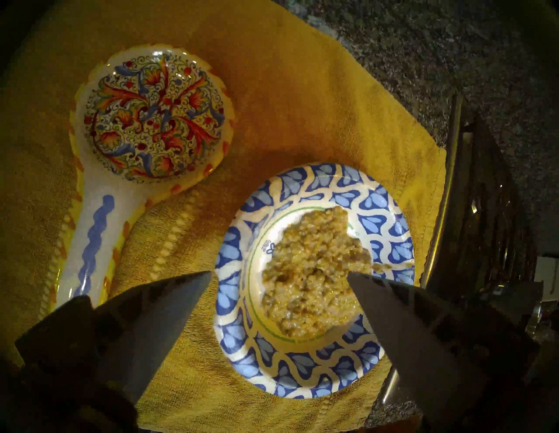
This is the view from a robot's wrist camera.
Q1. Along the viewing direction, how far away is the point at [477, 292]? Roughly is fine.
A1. approx. 28 cm

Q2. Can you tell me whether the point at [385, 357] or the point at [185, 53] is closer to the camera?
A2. the point at [185, 53]

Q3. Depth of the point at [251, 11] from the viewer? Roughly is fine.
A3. approx. 18 cm

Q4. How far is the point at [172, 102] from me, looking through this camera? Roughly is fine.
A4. approx. 14 cm

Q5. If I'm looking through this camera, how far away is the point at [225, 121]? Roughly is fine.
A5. approx. 15 cm

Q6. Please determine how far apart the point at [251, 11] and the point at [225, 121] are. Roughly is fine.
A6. approx. 14 cm

